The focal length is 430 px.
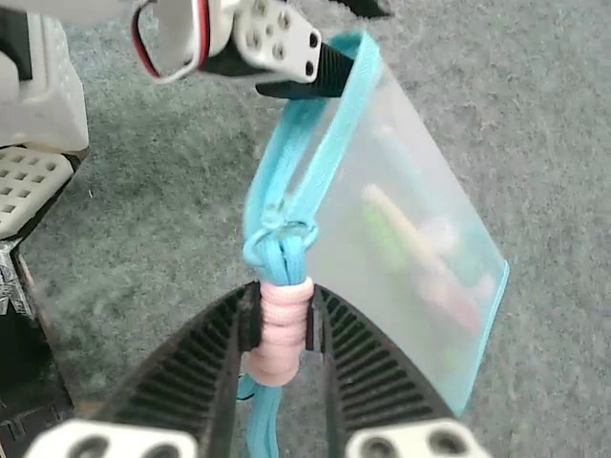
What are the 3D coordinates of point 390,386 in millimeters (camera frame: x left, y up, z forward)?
(-16, -33, 90)

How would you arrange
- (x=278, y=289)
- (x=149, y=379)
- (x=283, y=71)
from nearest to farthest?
(x=149, y=379), (x=278, y=289), (x=283, y=71)

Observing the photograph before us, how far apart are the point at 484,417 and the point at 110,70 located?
347 millimetres

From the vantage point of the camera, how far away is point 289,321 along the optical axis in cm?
12.7

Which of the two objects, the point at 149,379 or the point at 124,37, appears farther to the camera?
the point at 124,37

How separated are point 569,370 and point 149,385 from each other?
34.6 cm

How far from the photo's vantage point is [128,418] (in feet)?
0.26

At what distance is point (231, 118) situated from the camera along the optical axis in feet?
0.96

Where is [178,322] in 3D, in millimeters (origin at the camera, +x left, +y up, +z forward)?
(84, -57, 265)

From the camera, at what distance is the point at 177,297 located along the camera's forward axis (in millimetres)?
266

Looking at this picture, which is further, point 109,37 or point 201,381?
point 109,37

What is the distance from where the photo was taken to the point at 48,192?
250 millimetres

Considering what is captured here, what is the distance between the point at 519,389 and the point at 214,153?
27.8 centimetres

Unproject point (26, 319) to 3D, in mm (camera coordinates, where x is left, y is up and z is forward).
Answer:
(162, -50, 242)

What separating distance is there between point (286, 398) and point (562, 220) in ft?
0.85

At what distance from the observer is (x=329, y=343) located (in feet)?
0.35

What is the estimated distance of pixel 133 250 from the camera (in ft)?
0.87

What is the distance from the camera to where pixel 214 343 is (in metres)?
0.10

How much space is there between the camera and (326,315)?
0.12 meters

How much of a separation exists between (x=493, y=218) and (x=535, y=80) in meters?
0.13

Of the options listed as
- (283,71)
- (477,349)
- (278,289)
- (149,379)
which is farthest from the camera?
(477,349)
